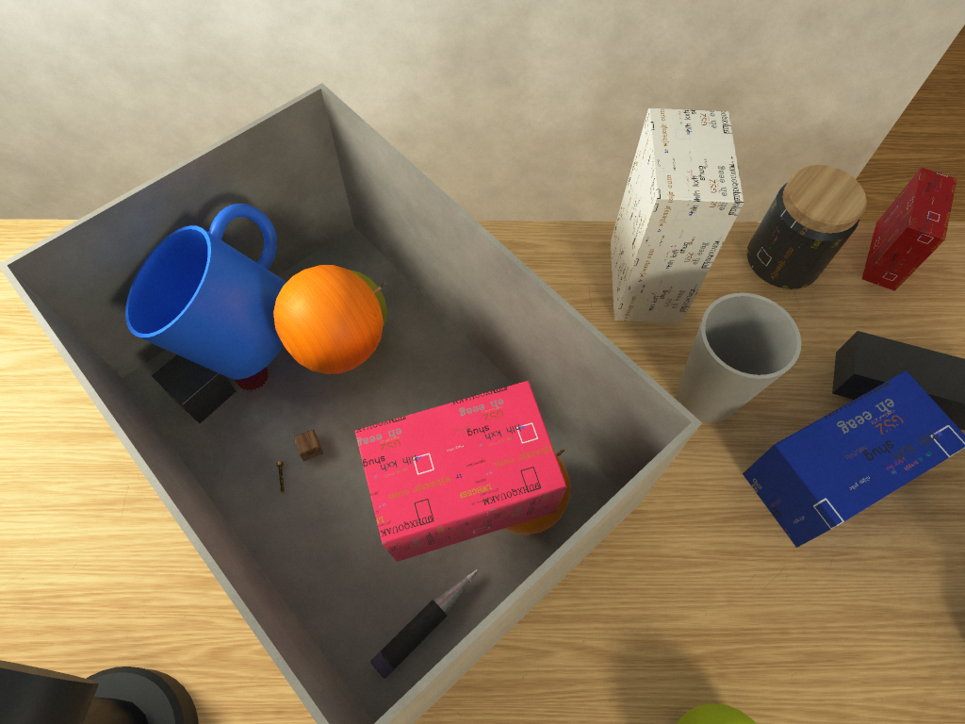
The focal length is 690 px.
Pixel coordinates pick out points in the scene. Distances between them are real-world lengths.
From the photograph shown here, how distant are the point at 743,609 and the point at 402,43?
77.3cm

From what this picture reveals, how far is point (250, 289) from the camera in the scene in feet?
1.640

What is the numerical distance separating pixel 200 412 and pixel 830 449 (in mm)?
495

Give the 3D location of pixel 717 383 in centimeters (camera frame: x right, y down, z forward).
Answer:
(17.7, 1.6, 51.7)

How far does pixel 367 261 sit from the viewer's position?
2.161 feet

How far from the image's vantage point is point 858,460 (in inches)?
19.72

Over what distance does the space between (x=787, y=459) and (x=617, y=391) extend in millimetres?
150

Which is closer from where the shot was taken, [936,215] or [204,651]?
[204,651]

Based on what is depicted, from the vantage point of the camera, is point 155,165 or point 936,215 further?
point 155,165

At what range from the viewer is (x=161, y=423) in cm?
57.9

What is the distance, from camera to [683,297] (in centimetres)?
59.5

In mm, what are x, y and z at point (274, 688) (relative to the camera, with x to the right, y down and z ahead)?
(-148, 233, 490)

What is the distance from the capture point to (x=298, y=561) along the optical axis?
20.79 inches

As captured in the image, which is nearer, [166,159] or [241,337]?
[241,337]

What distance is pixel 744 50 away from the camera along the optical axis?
0.910m

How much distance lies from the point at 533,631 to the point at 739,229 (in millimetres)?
434

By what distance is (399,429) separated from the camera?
416 millimetres
